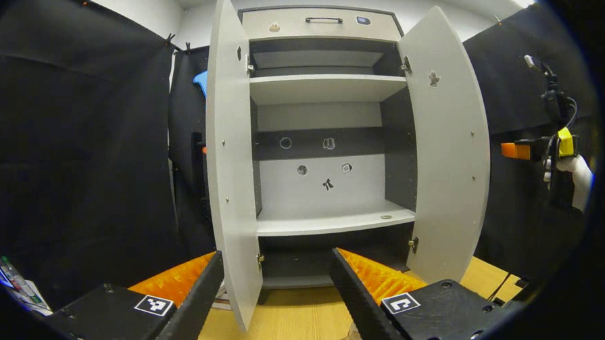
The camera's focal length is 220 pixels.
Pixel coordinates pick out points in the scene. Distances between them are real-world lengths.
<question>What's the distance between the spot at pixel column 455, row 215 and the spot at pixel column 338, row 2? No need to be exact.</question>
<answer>From the spot at pixel column 455, row 215 to the spot at pixel column 338, row 2 it is 203 centimetres.</answer>
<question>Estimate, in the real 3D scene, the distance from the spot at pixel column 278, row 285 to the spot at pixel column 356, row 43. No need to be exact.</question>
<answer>The direct distance between the spot at pixel column 278, row 285 and the spot at pixel column 356, row 43 works out to 82 centimetres.</answer>
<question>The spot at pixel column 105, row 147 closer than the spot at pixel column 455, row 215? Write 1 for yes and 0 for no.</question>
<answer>0</answer>
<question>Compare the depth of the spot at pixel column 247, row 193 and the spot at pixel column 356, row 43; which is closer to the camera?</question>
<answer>Of the spot at pixel column 356, row 43 and the spot at pixel column 247, row 193, the one nearer the lens is the spot at pixel column 247, row 193.</answer>
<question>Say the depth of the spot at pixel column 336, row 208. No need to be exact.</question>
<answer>The z-distance from the camera to the spot at pixel column 336, row 208 is 74 centimetres.</answer>
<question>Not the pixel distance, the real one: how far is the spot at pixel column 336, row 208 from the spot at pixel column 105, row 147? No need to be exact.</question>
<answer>The distance from the spot at pixel column 336, row 208 to the spot at pixel column 105, row 147 is 93 centimetres.</answer>
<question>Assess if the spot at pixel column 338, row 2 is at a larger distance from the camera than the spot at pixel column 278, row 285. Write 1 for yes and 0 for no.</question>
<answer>1</answer>
